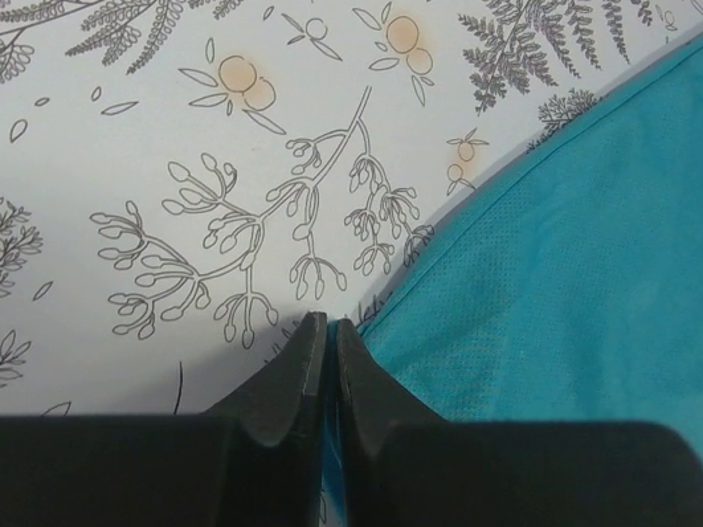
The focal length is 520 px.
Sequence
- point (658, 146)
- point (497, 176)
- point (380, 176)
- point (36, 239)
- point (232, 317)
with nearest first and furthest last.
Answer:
point (36, 239) < point (232, 317) < point (380, 176) < point (497, 176) < point (658, 146)

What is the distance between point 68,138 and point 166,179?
2.5 centimetres

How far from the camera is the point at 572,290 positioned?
193mm

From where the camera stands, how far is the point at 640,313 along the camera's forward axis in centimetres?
20.7

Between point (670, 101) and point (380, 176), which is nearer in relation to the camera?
point (380, 176)

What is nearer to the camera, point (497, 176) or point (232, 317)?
point (232, 317)

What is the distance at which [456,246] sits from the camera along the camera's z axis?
17.1 centimetres

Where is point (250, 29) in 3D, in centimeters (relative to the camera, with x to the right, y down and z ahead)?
(-2.9, -6.6, 14.5)

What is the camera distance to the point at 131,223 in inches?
5.17

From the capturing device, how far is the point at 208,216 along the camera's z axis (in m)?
0.140

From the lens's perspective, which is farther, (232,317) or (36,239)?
(232,317)

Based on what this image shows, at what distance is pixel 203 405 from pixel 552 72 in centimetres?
17.0

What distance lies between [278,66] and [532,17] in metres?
0.103

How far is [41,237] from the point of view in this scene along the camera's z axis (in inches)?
4.82

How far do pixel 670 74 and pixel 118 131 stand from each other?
0.215 meters

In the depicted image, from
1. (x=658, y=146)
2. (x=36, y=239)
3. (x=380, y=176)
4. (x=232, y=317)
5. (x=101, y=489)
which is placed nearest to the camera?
(x=101, y=489)

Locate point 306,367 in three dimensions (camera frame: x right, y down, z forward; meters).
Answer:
(-0.009, 0.020, 0.102)

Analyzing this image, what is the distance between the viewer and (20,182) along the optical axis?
12.0 centimetres

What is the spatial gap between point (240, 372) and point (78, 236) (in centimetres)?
5.5

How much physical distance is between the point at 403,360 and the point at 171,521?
13.7 cm

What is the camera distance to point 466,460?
32 mm

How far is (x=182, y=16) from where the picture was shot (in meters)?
0.137

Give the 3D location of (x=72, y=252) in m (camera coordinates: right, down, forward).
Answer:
(-0.069, -0.003, 0.125)
